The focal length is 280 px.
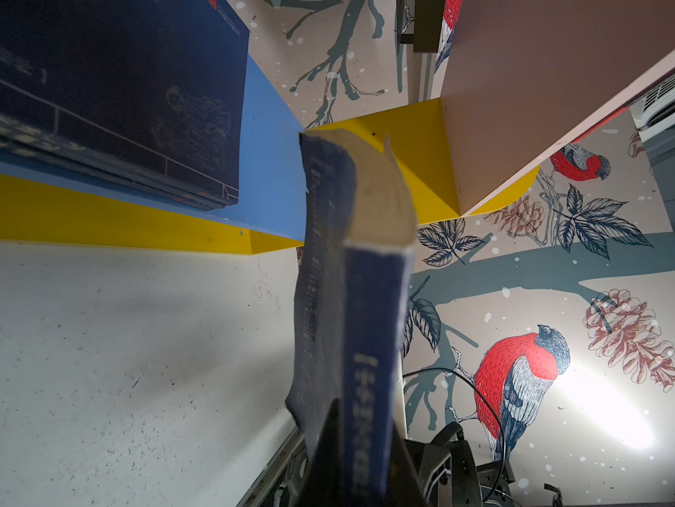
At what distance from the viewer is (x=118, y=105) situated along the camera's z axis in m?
0.13

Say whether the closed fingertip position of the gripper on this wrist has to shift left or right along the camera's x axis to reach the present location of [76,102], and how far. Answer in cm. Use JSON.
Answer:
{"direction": "left", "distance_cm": 10.7}

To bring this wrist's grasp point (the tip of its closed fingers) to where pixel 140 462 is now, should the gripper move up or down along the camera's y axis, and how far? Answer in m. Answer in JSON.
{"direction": "down", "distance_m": 0.146}

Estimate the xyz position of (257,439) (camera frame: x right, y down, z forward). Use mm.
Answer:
(-132, 294, 500)

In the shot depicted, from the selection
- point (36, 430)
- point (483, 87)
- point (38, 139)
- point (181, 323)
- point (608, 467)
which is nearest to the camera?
point (38, 139)

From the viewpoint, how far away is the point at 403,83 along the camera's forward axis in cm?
71.1

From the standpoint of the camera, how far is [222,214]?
24.7cm

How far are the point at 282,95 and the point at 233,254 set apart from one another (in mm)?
419

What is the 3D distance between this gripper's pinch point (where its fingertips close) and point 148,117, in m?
0.16

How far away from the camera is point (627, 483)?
0.63m

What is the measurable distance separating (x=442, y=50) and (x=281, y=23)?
35.5 cm

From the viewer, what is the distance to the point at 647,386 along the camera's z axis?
2.040 ft

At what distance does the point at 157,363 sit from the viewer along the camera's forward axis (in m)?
0.34

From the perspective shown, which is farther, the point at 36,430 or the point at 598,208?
the point at 598,208

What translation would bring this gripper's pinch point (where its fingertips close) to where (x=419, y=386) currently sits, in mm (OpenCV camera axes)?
(218, 284, 664)

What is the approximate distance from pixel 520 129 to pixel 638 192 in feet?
2.42

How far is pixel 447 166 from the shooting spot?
472 mm

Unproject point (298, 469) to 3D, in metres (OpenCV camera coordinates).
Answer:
(-0.071, 0.386, 0.561)

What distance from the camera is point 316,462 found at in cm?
7.1

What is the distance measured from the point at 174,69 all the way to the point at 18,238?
0.18 metres

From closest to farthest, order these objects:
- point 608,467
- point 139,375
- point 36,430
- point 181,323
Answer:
point 36,430
point 139,375
point 181,323
point 608,467

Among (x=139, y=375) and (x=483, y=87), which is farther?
(x=139, y=375)

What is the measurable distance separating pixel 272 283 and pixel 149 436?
348 mm

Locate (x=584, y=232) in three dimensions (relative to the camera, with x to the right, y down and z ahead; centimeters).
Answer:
(62.5, -4.9, 67.3)

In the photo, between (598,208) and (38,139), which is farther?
(598,208)

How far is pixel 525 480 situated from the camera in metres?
0.69

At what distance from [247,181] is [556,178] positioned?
0.79 metres
